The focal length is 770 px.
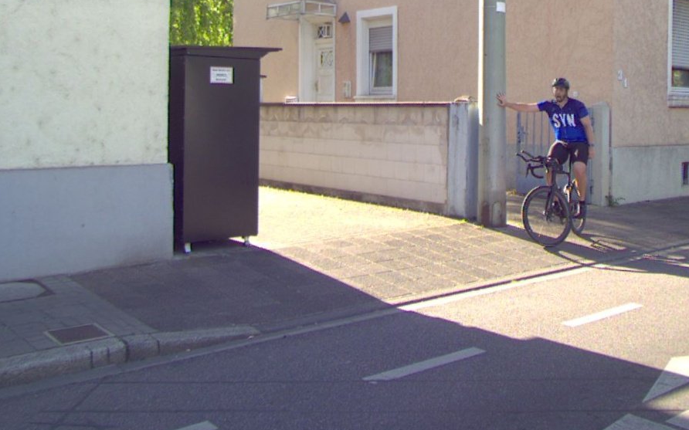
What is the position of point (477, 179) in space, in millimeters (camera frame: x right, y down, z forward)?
(1736, -443, 9972)

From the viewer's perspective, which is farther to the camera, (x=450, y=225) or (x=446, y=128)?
(x=446, y=128)

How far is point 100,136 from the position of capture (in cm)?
683

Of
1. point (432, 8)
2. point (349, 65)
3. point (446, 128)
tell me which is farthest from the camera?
point (349, 65)

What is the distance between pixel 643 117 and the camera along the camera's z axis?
12.4 m

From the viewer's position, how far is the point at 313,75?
18.4m

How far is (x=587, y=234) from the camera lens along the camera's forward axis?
9.38 meters

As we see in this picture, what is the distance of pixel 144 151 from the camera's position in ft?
23.3

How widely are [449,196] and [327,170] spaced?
2.69m

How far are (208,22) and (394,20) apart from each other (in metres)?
13.6

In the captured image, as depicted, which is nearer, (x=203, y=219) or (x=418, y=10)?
(x=203, y=219)

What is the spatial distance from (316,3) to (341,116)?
6.73 meters

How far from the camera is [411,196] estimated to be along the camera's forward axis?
10716 millimetres

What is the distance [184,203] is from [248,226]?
733 mm

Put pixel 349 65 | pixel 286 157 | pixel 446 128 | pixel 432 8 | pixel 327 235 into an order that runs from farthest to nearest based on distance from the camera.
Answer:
1. pixel 349 65
2. pixel 432 8
3. pixel 286 157
4. pixel 446 128
5. pixel 327 235

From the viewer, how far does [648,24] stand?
1234 cm

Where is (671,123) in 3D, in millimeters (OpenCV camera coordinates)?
(5644, -1499, 13041)

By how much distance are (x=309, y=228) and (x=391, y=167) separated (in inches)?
99.9

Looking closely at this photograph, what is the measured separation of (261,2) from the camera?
19518 millimetres

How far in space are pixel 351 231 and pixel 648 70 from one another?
6.70 meters

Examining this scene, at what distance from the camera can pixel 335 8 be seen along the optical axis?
55.9 ft

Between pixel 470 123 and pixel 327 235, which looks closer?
pixel 327 235

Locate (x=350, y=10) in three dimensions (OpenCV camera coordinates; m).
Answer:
(0.13, -4.38, 16.71)
